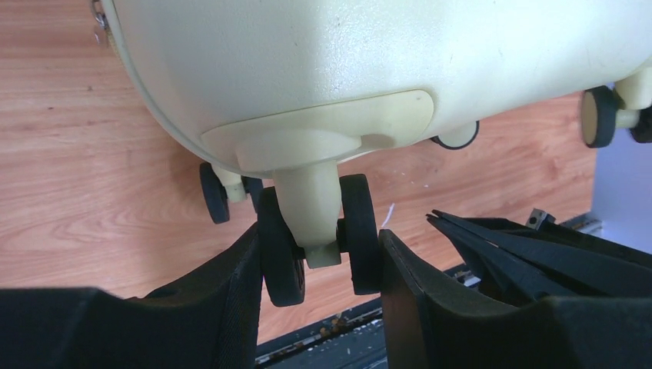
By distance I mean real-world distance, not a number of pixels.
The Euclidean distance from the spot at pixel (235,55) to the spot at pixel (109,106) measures 23 cm.
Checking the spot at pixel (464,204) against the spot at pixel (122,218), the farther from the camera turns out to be the spot at pixel (464,204).
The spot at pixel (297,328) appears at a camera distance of 39 cm.
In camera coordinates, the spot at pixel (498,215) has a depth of 54 cm.
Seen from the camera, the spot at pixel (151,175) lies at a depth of 29 cm.
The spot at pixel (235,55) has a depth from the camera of 9 cm.
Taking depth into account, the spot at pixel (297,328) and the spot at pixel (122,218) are 22 cm apart.
